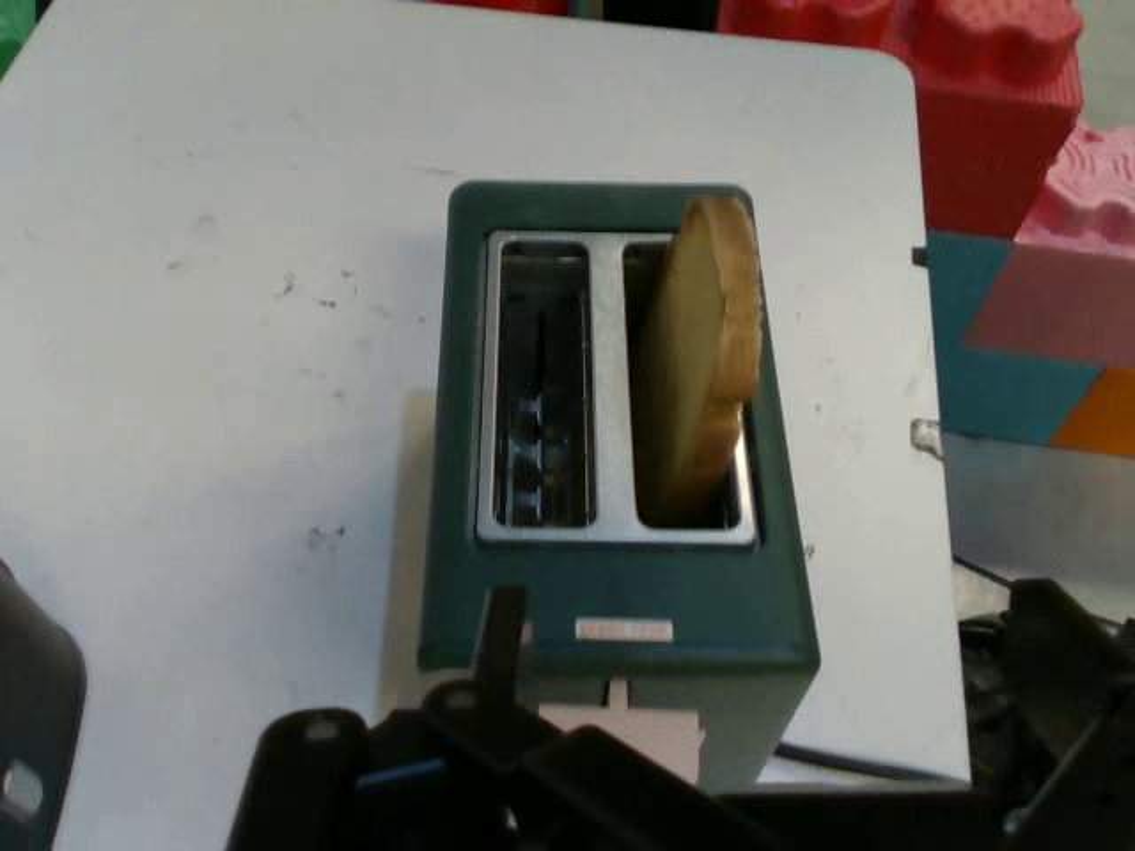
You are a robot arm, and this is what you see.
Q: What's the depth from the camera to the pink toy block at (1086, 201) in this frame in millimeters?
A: 997 mm.
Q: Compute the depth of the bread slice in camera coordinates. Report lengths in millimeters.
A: 374 mm.
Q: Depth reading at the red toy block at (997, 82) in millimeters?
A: 878 mm.
